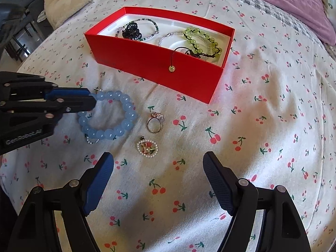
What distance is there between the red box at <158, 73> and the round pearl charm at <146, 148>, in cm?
8 centimeters
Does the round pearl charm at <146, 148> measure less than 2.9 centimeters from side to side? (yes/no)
Yes
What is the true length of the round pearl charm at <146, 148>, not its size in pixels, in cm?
2 centimeters
